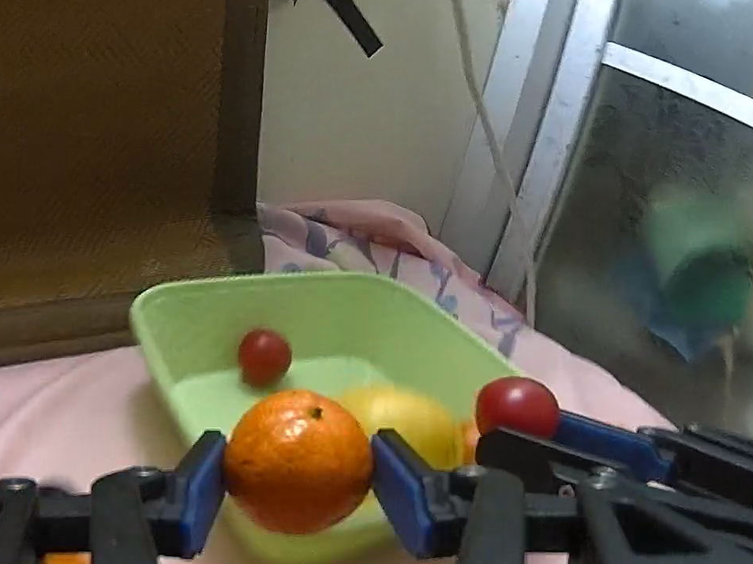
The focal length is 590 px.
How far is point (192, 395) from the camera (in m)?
0.312
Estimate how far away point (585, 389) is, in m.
0.386
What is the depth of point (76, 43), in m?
0.305
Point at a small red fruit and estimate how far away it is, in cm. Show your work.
Pixel: (264, 354)
Endpoints: (237, 358), (291, 358)
Size in the image = 291 - 237 = 54 px
Physical size ≈ 3.0 cm
Depth = focal length × physical size / size in the image = 590 × 3.0 / 54 = 32.8 cm
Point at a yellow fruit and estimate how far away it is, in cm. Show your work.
Pixel: (413, 414)
Endpoints: (345, 392), (463, 446)
Size in the image = √((463 - 345)² + (446 - 392)²) = 130 px
Physical size ≈ 5.4 cm
Depth = focal length × physical size / size in the image = 590 × 5.4 / 130 = 24.5 cm
